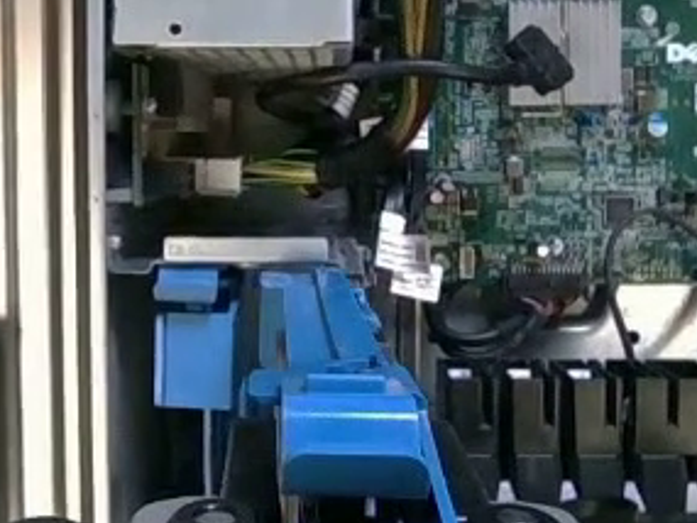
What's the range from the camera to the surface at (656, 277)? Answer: Its depth is about 407 mm.
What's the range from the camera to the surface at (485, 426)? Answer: Its depth is about 334 mm.
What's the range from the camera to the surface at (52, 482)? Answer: Its depth is about 425 mm.
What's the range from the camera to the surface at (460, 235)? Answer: Its depth is about 403 mm.
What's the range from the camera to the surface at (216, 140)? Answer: Its depth is about 371 mm.
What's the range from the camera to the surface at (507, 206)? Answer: Its depth is about 402 mm.
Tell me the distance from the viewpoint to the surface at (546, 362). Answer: The surface at (546, 362) sits about 358 mm away.
